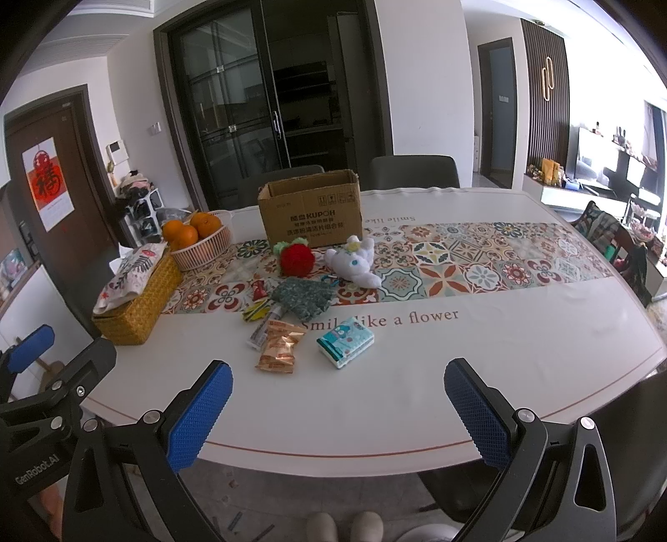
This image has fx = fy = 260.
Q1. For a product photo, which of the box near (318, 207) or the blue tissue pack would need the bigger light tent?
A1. The box.

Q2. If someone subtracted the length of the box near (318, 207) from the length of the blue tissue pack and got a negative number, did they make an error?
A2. No.

